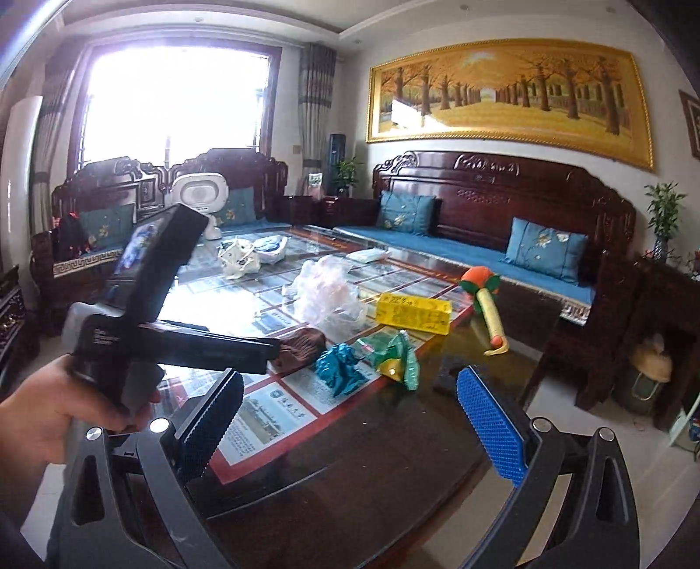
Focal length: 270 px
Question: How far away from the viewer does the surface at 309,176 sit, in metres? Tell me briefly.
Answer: The surface at 309,176 sits about 2.26 metres away.

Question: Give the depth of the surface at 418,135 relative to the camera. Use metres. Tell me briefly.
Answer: That's 1.89 metres.

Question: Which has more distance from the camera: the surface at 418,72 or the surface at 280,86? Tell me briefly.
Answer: That's the surface at 280,86.

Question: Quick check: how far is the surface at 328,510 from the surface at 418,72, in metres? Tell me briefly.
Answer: 2.67 metres or so.

